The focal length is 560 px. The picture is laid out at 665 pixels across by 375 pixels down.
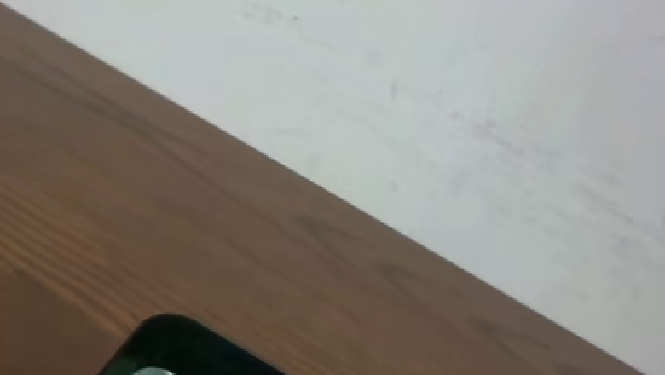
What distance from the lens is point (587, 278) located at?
2.022 ft

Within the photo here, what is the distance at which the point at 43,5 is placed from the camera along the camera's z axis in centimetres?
60.3

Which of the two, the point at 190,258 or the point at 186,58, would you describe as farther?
the point at 186,58

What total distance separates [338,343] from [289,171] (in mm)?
255

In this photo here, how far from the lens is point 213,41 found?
59.0 cm

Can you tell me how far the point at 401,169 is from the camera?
0.606 m

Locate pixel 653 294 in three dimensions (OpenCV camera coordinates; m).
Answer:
(0.340, 0.115, 0.611)

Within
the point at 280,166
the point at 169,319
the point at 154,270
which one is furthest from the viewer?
the point at 280,166

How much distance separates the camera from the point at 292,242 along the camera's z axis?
49.0cm

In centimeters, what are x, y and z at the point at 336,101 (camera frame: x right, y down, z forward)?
(0.3, -8.9, 59.1)

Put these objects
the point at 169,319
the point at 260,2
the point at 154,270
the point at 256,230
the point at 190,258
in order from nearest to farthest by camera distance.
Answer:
1. the point at 169,319
2. the point at 154,270
3. the point at 190,258
4. the point at 256,230
5. the point at 260,2

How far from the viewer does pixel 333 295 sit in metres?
0.451

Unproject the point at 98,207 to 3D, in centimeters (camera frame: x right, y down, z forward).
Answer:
(-17.2, 1.4, 39.1)

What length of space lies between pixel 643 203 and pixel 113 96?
544 millimetres

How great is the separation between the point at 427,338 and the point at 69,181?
12.45 inches

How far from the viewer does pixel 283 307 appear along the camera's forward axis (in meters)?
0.404

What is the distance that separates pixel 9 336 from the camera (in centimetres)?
26.4

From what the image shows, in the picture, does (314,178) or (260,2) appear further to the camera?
(314,178)

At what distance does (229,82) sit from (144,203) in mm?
220

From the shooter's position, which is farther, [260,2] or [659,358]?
[659,358]

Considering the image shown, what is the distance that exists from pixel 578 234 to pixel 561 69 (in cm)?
17.4

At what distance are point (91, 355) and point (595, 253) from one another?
1.705 ft

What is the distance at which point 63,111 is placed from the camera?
1.578 feet
